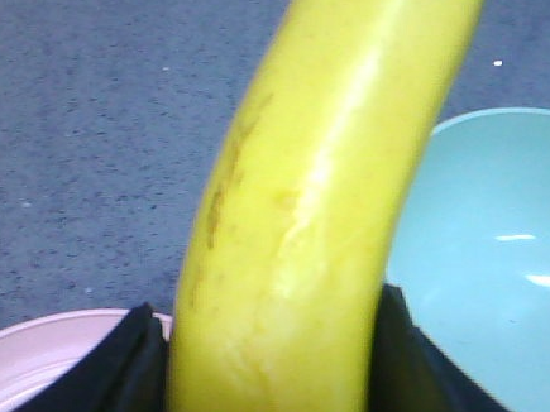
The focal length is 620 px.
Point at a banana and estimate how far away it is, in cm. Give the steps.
Location: (281, 282)
Edges: (197, 216), (386, 258)
Apparent span = √((386 − 197)² + (258 − 216)²) = 194 px
Real span ≈ 3.4 cm
Distance from the camera = focal length × real span ÷ apparent span = 620 × 3.4 ÷ 194 = 10.9 cm
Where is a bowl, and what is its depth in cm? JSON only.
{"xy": [536, 260], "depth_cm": 36.2}
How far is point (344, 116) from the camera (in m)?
0.106
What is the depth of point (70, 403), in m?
0.085
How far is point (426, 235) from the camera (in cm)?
34.0
